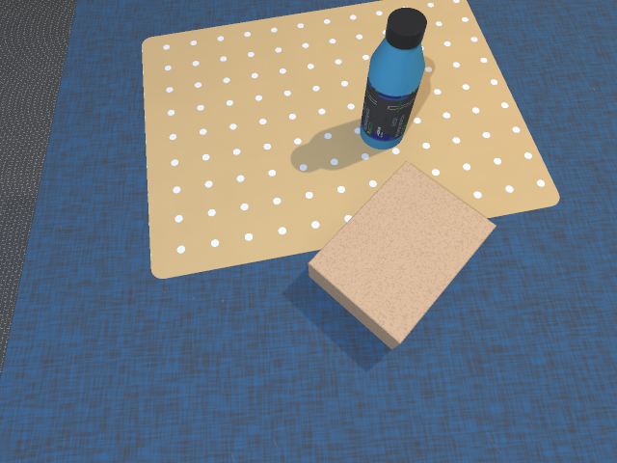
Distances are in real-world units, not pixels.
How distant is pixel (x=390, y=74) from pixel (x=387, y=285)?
17 cm
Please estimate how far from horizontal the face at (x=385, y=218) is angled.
0 degrees
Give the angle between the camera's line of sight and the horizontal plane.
68 degrees
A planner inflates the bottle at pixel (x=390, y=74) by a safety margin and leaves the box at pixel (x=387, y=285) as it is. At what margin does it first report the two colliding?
4 cm
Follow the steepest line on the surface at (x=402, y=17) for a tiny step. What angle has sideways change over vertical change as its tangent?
90 degrees
